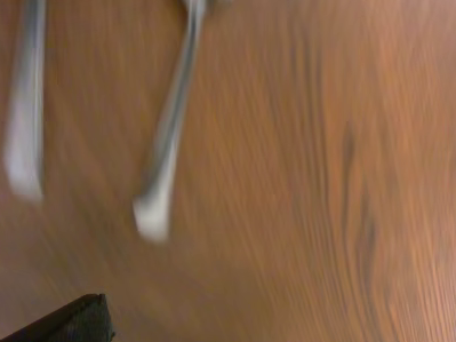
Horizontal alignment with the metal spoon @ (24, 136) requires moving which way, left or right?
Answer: Left, judging by the image.
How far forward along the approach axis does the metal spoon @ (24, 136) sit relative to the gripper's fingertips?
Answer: 11.3 cm from the fingertips.
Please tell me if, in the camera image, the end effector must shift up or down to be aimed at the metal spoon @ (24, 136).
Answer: Move the hand up.
